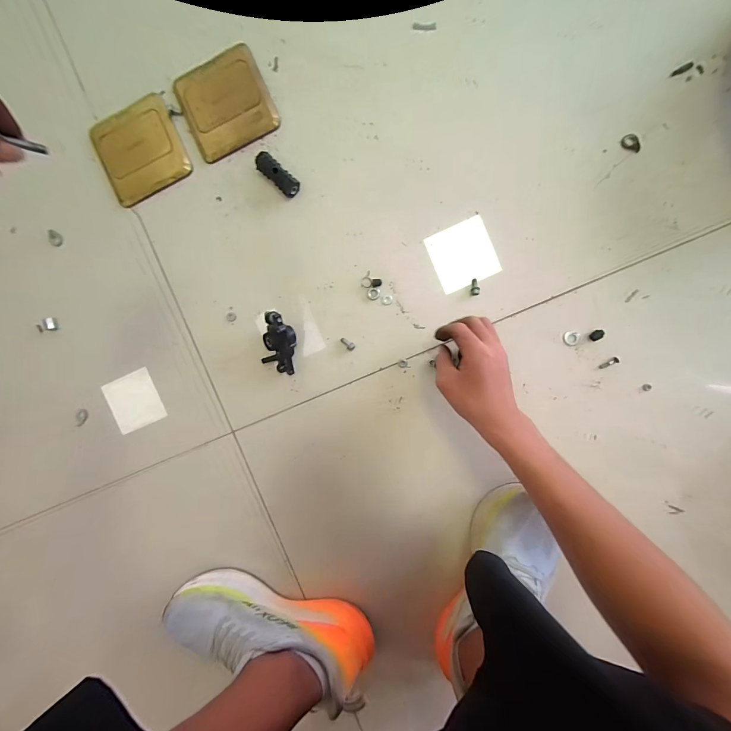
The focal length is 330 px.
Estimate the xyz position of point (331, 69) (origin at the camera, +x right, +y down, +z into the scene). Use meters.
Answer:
(-0.045, -0.388, 0.438)

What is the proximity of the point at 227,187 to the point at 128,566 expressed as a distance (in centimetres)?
60.2

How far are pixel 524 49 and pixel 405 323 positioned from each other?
1.195ft

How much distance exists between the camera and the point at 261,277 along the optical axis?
46.4 centimetres

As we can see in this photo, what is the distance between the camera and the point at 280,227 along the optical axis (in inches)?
18.06

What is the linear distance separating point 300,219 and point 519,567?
20.11 inches

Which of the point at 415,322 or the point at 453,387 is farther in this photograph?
the point at 415,322

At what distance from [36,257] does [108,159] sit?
410mm

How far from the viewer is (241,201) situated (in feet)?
1.515

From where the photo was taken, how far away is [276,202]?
1.499 ft

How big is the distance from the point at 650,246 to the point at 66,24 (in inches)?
33.83

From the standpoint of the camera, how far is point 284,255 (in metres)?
0.461

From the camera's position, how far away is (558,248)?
42.8cm

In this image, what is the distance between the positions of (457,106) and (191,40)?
51.8 centimetres

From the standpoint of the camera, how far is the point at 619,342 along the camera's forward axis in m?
0.426

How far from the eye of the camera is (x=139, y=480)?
0.503 meters

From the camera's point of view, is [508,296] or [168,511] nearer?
[508,296]

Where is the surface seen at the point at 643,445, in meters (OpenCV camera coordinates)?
(0.359, 0.103, 0.432)

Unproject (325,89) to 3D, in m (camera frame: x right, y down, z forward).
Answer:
(-0.052, -0.364, 0.440)

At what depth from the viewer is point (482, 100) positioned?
423 mm

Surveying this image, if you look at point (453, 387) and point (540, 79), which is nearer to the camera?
point (453, 387)
